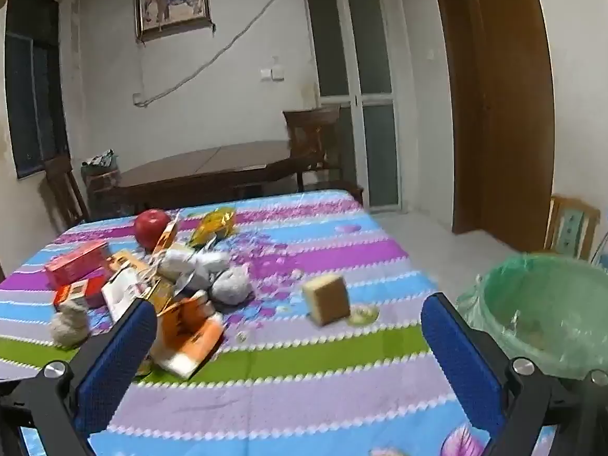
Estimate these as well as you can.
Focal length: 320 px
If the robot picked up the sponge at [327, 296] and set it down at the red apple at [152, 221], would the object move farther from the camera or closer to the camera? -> farther
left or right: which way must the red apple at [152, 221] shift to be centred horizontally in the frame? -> right
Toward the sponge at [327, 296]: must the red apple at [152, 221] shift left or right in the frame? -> right
